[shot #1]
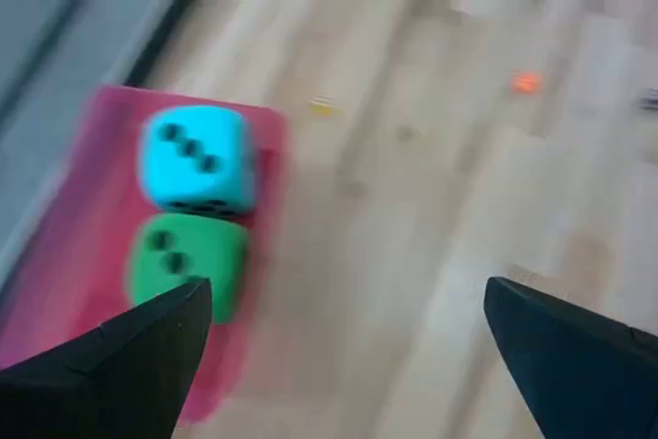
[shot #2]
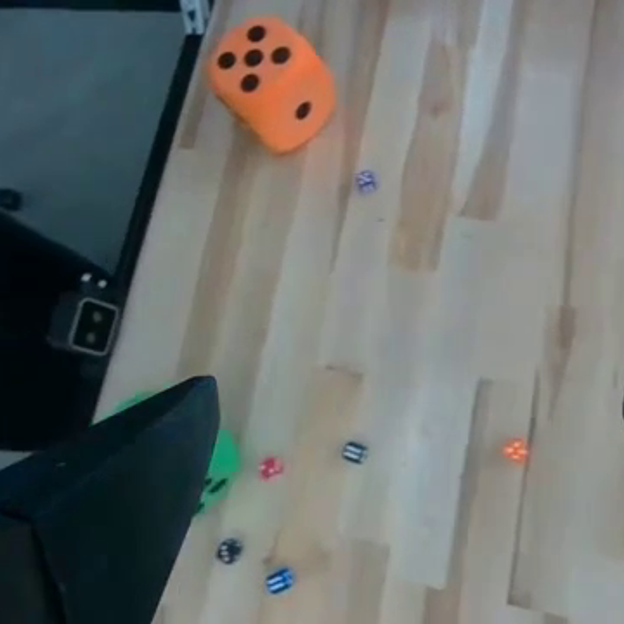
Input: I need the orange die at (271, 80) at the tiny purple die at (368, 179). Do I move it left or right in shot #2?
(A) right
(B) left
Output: (A)
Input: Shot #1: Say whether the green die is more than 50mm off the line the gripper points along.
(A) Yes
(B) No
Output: (A)
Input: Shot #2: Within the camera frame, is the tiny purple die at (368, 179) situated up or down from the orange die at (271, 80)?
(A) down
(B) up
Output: (A)
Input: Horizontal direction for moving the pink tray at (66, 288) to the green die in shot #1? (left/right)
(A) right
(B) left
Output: (A)
